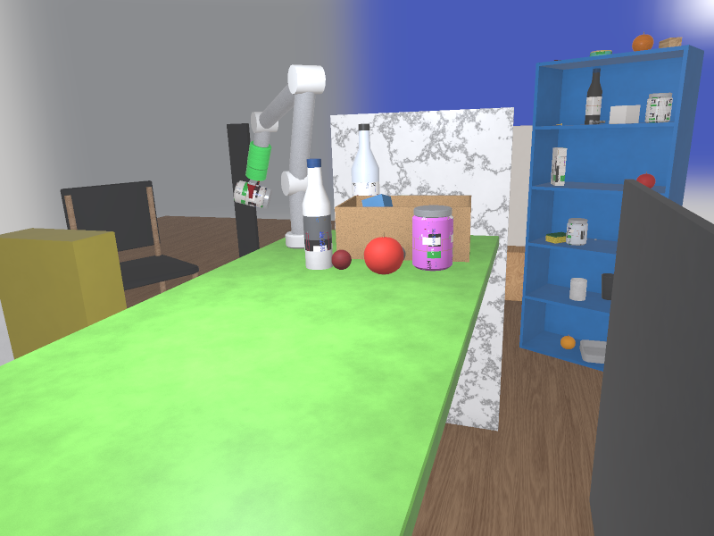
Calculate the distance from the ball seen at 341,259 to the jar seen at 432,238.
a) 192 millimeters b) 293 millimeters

a

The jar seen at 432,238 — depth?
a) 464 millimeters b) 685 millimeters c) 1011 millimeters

c

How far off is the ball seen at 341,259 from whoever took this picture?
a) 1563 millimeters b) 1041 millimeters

b

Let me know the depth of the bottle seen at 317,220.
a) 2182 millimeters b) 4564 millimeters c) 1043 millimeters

c

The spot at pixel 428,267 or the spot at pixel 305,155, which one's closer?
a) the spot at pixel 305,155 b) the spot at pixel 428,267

b

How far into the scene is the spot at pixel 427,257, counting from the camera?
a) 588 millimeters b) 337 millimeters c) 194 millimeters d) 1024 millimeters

d

